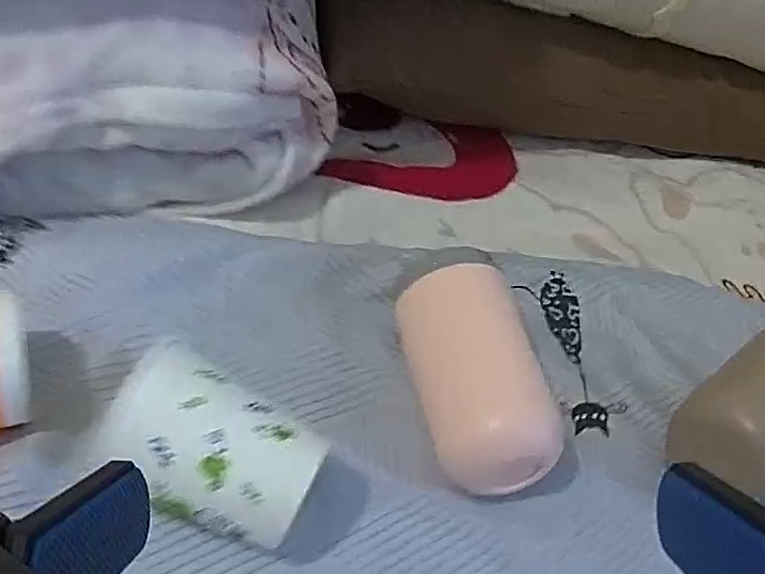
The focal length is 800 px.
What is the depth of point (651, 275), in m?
0.511
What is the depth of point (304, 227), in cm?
48.2
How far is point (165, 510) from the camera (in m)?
0.300
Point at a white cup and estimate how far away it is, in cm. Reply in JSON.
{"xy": [226, 458], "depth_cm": 29.0}
